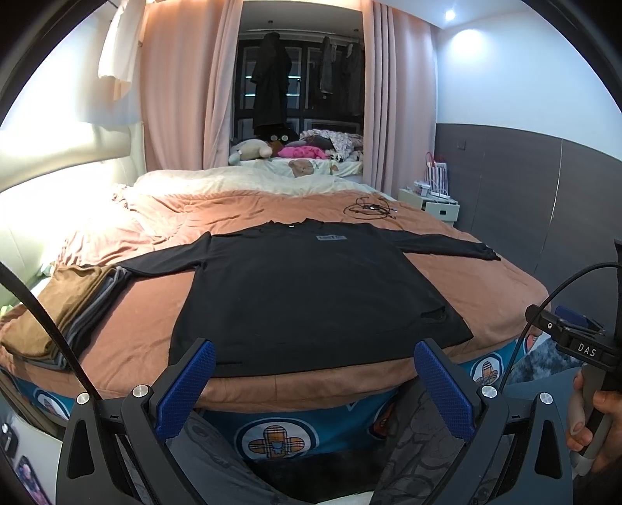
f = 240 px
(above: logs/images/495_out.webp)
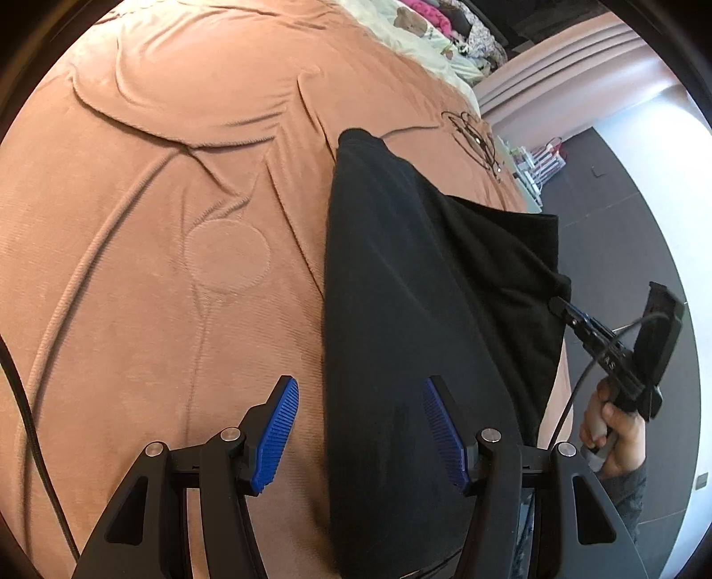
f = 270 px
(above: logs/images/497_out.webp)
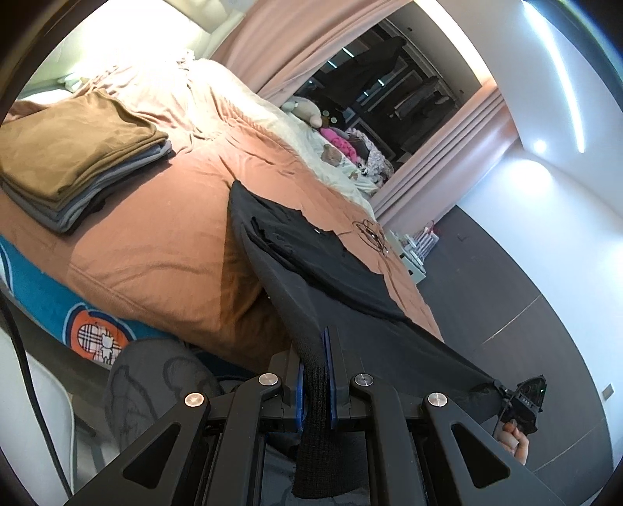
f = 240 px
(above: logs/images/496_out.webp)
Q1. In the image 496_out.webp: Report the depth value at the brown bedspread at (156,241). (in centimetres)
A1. 28.8

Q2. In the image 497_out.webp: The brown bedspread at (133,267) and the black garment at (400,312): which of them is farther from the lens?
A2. black garment

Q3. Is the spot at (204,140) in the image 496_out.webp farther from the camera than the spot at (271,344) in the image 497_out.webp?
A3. yes

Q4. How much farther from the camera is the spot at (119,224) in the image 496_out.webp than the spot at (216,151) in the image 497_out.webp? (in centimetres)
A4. 8.9

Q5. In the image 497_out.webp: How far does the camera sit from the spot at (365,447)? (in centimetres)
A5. 13.4

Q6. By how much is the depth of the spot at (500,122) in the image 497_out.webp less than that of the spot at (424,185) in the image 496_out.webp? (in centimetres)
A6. 69.0

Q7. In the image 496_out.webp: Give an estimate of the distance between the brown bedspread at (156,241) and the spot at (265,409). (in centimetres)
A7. 31.5

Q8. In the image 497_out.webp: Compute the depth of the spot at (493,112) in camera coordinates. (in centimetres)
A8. 115.2

